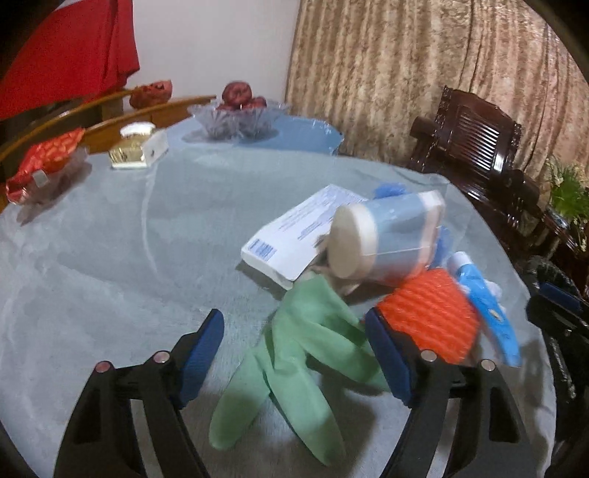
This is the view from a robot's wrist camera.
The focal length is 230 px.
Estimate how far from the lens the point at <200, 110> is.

Around 427mm.

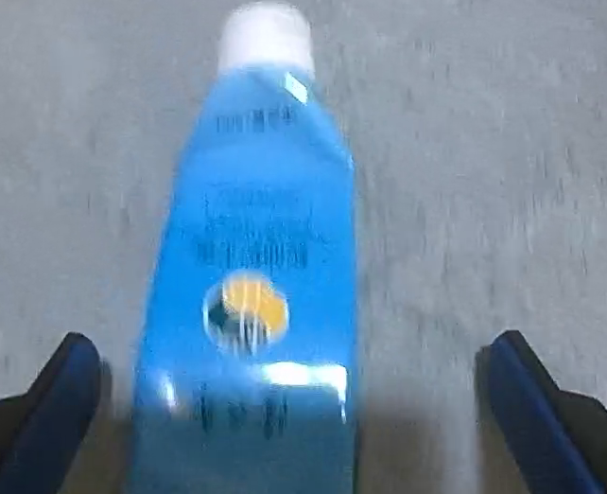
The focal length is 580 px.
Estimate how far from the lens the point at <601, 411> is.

Around 85mm.

